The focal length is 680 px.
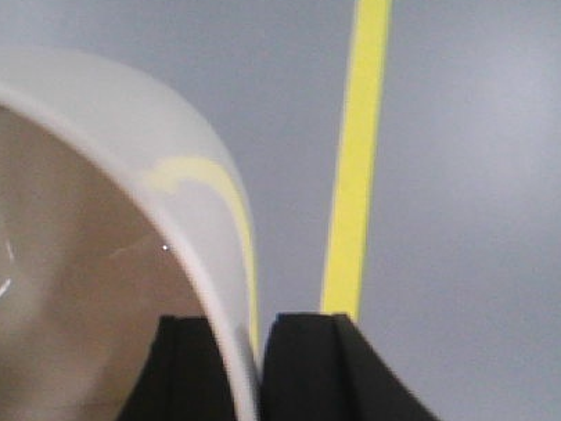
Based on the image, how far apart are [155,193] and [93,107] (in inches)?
0.76

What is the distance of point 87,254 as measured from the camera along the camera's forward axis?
0.607ft

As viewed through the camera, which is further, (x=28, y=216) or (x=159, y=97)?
(x=28, y=216)

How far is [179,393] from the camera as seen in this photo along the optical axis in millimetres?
91

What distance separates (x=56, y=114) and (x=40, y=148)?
0.292ft

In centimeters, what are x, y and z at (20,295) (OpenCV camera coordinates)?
(-7.3, 2.4, 19.2)

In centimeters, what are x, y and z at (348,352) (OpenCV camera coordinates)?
(1.0, 2.0, 9.9)

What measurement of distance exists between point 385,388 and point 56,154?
0.367 ft

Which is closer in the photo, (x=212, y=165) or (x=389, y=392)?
(x=389, y=392)

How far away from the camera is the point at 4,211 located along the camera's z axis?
0.610 feet

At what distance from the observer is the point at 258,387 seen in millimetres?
94

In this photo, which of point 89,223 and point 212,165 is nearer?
point 212,165

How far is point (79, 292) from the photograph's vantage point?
0.19 meters

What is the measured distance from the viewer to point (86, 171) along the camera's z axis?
0.17 meters

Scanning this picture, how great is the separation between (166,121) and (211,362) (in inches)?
1.86

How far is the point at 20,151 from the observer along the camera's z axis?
0.17 metres

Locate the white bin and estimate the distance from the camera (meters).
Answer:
(4, 284), 0.193 meters

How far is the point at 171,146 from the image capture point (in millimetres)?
112
